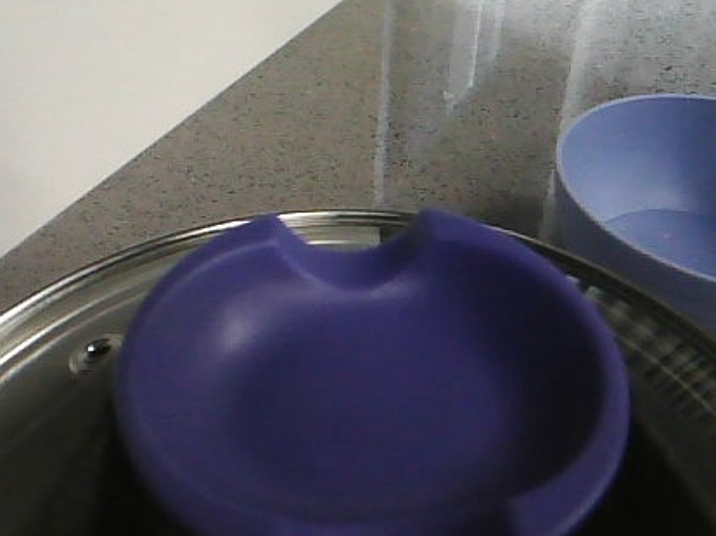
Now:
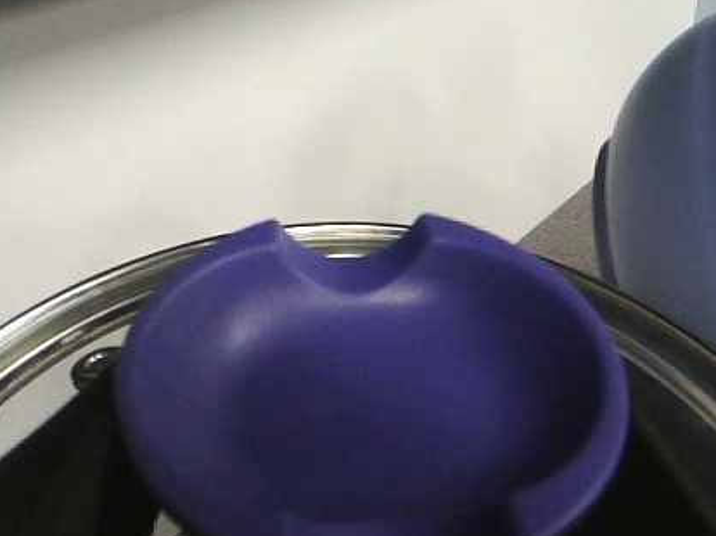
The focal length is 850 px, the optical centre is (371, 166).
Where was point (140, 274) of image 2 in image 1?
moved
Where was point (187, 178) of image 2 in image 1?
out of view
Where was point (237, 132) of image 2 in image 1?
out of view
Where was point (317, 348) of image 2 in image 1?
moved
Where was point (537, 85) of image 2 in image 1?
out of view
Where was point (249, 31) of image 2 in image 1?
out of view
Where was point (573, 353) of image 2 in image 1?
on the gripper
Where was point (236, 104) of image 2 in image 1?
out of view
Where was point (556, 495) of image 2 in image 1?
on the gripper
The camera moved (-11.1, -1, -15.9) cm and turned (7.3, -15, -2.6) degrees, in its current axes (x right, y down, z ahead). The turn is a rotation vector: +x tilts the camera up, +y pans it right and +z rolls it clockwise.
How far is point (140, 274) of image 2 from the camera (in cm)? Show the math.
In image 1: it moved, so can't triangulate
Depth ≈ 18.5 cm
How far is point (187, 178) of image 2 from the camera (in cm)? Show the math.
In image 1: out of view, so can't triangulate
Depth ≈ 38.5 cm
